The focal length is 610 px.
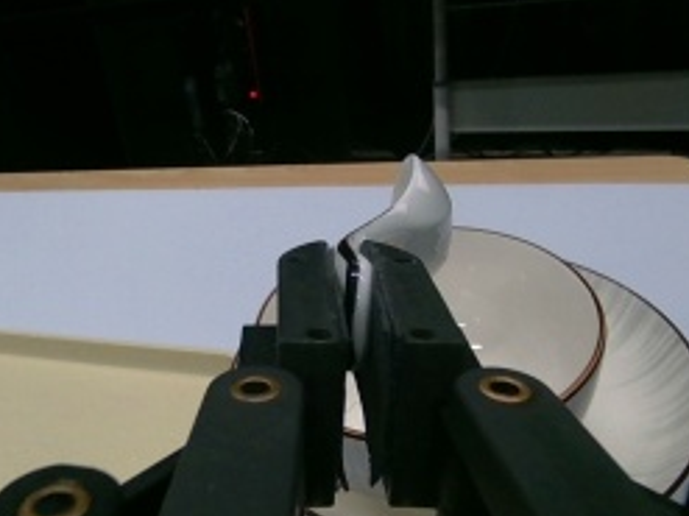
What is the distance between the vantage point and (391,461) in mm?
82

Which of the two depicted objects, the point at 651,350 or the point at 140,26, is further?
the point at 140,26

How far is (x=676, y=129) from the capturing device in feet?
5.156

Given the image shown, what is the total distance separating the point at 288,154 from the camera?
6.670 ft

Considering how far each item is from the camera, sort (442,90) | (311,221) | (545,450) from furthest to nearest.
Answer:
(442,90)
(311,221)
(545,450)

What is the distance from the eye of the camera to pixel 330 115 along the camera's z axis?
1.854 m

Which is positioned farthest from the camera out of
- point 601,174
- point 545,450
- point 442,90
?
point 442,90

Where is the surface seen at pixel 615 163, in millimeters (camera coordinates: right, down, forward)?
(220, -78, 518)

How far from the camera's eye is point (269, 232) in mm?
438

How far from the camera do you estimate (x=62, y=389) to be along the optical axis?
30.5cm

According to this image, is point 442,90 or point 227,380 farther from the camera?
point 442,90

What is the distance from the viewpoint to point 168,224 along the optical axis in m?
0.470

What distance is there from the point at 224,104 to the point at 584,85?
3.594 ft

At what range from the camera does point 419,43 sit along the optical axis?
5.651 ft

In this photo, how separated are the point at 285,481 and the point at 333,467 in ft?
0.085

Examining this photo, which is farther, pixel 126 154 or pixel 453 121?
pixel 453 121

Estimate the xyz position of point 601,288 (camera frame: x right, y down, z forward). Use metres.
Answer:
(0.115, 0.014, 0.284)

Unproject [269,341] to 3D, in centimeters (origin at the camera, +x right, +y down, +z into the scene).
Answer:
(-1.2, 1.3, 9.4)

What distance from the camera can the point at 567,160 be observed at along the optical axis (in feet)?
1.751

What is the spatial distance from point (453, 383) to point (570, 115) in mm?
1699

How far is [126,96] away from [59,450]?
1466mm

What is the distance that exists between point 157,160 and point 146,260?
131.9 cm
